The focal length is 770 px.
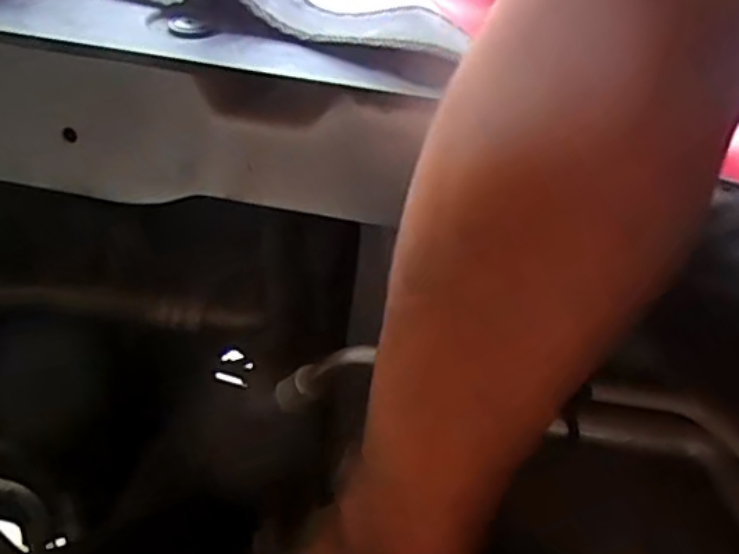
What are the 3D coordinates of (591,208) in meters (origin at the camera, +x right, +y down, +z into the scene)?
(0.064, -0.020, 0.234)

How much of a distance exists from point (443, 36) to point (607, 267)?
0.129m

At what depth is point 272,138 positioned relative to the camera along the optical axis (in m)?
0.321

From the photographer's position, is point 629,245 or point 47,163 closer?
point 629,245

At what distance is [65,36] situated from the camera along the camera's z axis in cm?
31.0

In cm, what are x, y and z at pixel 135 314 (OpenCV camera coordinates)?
(-13.5, 2.2, 43.5)

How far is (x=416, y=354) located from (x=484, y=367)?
0.023 m

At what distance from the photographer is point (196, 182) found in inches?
13.36

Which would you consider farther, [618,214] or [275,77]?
[275,77]

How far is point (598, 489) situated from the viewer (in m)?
0.358

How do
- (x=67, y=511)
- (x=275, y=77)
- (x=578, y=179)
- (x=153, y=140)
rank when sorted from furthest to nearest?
(x=67, y=511) > (x=153, y=140) > (x=275, y=77) > (x=578, y=179)

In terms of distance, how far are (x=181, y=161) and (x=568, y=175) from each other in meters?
0.181

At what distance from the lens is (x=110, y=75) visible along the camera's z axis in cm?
31.8

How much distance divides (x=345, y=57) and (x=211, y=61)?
0.054 metres

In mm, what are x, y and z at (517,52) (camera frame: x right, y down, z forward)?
(39, -60, 213)

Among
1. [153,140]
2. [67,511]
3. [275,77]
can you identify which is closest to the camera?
[275,77]

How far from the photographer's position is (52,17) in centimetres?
32.1

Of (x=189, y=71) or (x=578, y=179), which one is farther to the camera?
(x=189, y=71)

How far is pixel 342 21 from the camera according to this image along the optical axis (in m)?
0.344

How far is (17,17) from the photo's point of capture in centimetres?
31.6

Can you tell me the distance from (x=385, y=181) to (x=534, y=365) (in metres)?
0.108

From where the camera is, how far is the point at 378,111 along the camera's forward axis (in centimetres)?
30.9

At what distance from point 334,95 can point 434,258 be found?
9.0 centimetres
